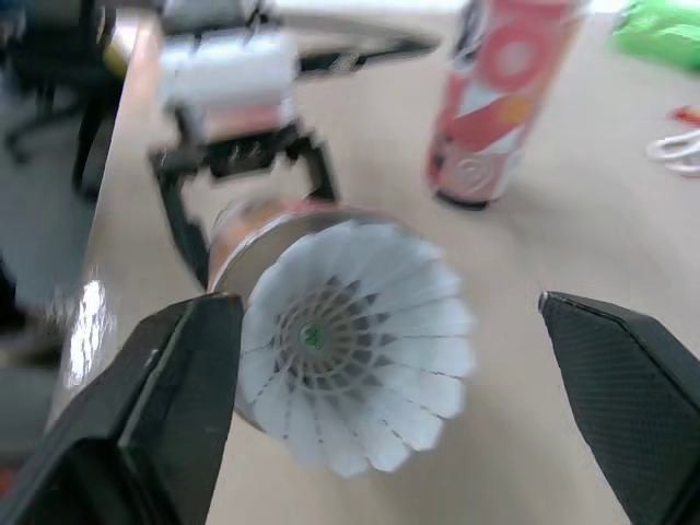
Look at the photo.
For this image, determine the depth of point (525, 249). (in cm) 30 cm
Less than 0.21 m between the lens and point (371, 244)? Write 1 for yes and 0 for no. 1
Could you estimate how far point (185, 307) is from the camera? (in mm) 77 mm
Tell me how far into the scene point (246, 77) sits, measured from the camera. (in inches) 6 in
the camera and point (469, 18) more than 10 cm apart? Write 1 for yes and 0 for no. 1
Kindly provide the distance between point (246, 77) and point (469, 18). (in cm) 15 cm
